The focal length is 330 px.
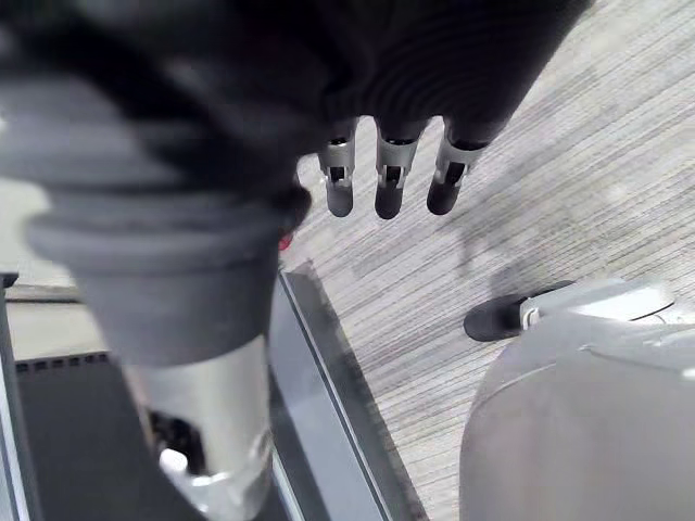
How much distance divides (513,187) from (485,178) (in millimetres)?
47

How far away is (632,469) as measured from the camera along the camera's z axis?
9.9 centimetres

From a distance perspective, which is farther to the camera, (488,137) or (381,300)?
(381,300)

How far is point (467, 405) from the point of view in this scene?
0.578m

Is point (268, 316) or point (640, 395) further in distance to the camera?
point (640, 395)

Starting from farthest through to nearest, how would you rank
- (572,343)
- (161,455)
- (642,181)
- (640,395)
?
(642,181), (572,343), (640,395), (161,455)

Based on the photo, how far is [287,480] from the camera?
556 millimetres

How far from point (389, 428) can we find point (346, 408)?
0.153m

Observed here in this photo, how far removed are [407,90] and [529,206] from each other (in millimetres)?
565

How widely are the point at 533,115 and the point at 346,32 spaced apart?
0.637m

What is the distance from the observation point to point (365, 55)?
0.063 meters

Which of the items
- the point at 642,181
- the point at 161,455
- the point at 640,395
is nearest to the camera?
the point at 161,455

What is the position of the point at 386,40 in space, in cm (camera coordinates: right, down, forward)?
(0.9, -4.6, 6.5)

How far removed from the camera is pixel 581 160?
52.6 cm

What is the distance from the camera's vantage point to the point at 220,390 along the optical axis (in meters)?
0.066

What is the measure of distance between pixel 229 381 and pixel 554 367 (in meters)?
0.148

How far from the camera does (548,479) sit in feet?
0.389

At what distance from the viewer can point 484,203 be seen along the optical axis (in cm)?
58.3

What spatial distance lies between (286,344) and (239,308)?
53.4 cm

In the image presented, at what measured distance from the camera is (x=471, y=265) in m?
0.587

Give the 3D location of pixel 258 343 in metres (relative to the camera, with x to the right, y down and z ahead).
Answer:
(-0.017, 0.015, 0.070)

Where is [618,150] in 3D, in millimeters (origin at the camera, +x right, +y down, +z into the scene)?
(432, -187, 507)

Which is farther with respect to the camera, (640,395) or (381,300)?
(381,300)
